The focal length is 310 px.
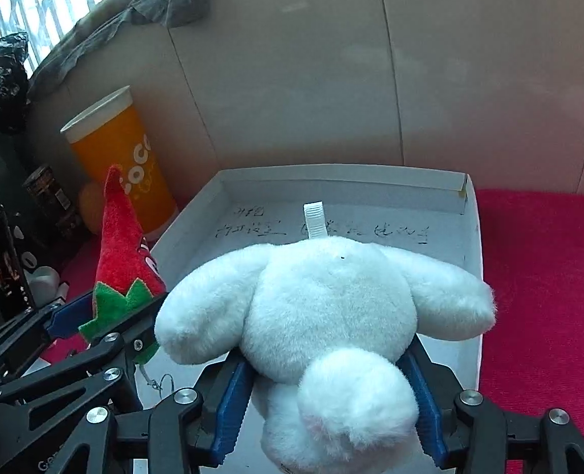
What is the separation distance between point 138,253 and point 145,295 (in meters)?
0.031

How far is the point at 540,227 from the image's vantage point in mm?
209

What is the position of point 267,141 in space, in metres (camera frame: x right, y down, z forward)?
(-0.026, -0.097, 0.309)

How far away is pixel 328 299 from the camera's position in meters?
0.088

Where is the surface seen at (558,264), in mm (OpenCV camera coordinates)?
(205, 17, 179)

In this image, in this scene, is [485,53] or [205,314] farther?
[485,53]

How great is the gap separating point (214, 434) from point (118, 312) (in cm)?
9.4

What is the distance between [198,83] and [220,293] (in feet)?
0.863

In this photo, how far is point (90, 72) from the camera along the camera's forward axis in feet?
0.941

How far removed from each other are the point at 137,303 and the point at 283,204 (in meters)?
0.198

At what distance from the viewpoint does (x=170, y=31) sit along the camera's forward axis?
0.242 metres

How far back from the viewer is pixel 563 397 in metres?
0.115

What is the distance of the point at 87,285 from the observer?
1.058 ft

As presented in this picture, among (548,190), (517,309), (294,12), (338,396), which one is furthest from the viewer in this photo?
(548,190)

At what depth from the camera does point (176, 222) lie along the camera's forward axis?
0.924 ft

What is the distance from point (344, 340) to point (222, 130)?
0.928 ft

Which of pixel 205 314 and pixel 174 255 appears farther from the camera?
pixel 174 255

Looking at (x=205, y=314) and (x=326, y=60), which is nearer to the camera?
(x=205, y=314)

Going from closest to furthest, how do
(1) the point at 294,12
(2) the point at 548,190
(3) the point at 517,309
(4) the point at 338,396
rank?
(4) the point at 338,396
(3) the point at 517,309
(1) the point at 294,12
(2) the point at 548,190

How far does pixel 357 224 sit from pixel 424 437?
214 millimetres

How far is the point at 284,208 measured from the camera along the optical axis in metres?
0.311

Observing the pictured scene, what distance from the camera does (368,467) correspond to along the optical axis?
0.232 ft

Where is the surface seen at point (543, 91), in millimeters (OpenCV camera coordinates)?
(206, -133, 182)
